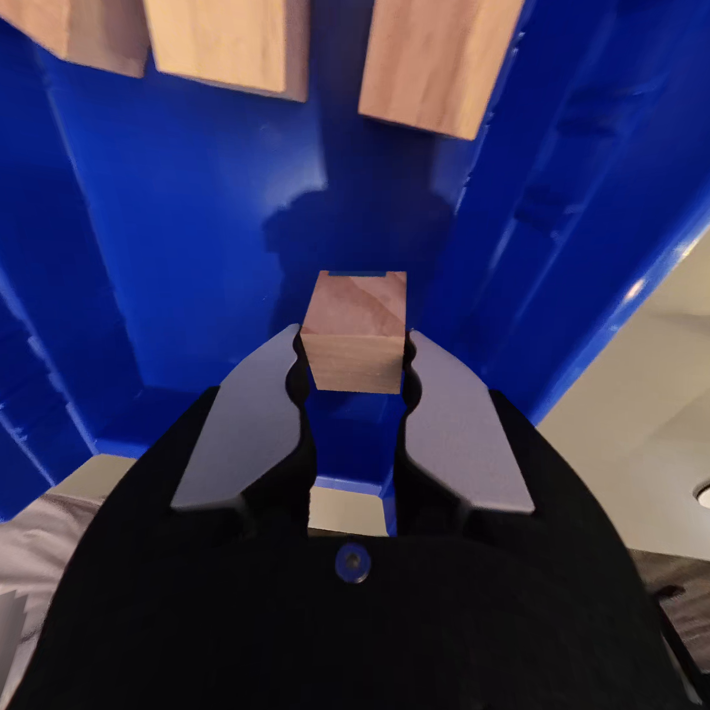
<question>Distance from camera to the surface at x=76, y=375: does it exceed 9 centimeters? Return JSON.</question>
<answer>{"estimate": true}</answer>
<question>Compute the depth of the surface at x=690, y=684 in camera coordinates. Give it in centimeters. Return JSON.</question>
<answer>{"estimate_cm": 198.5}</answer>
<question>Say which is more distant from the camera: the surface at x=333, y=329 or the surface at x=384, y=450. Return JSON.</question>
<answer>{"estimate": "surface at x=384, y=450"}</answer>
